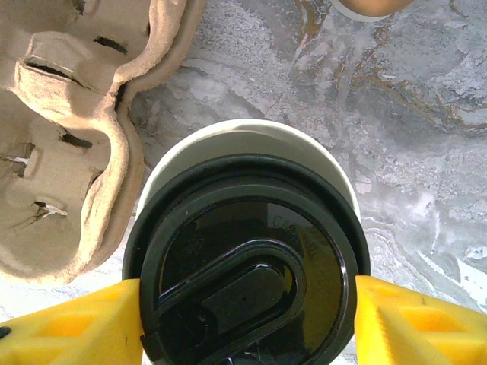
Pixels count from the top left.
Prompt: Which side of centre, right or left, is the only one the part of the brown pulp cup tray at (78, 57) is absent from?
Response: right

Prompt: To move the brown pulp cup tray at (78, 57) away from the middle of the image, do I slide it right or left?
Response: left

